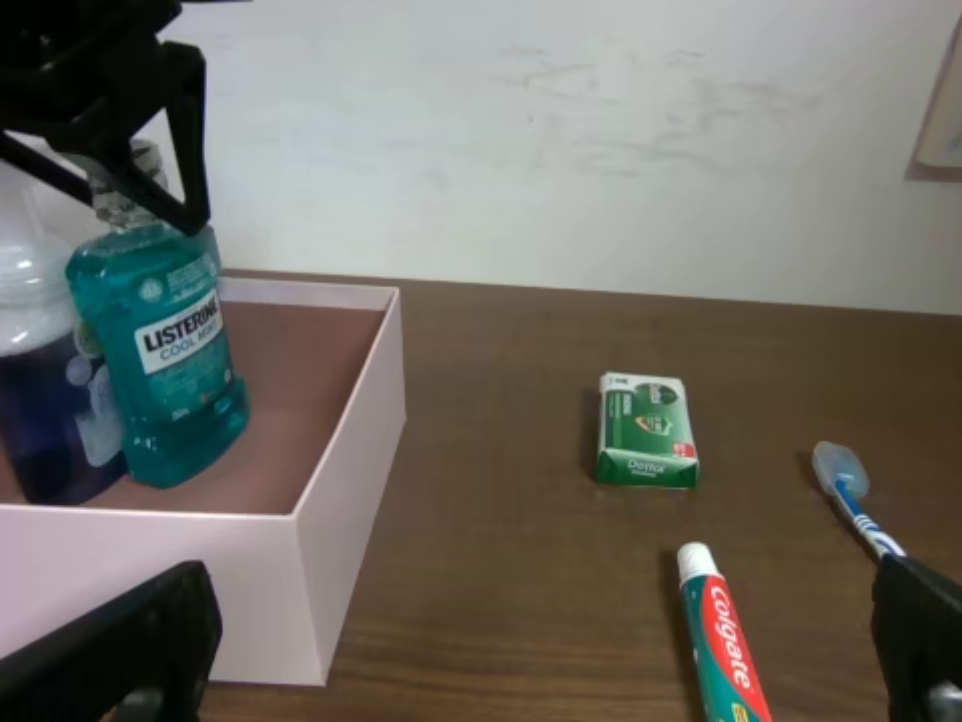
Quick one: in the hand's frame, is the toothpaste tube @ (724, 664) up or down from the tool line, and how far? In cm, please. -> Down 15 centimeters
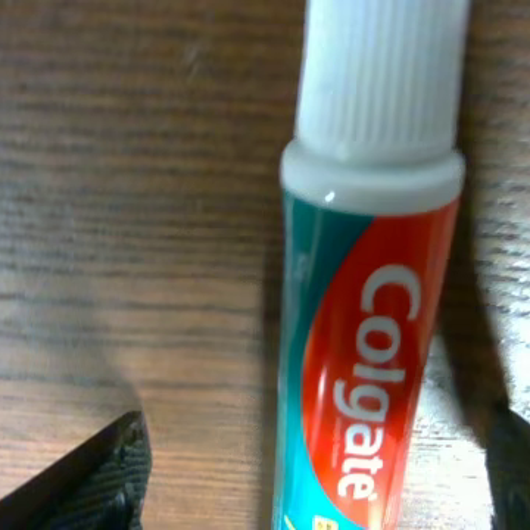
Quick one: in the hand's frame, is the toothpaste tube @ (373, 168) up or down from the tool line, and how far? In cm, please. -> Up 6 centimeters
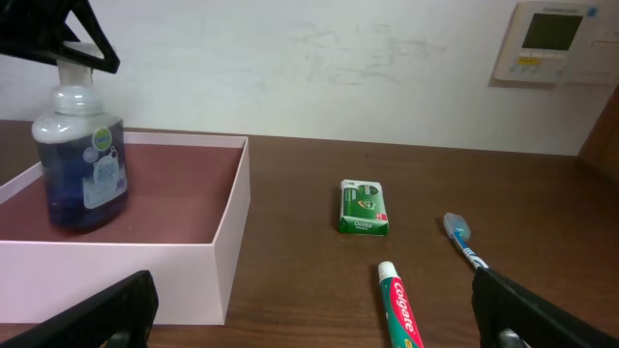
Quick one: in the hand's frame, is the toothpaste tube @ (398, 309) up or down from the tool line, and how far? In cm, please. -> Down 15 centimeters
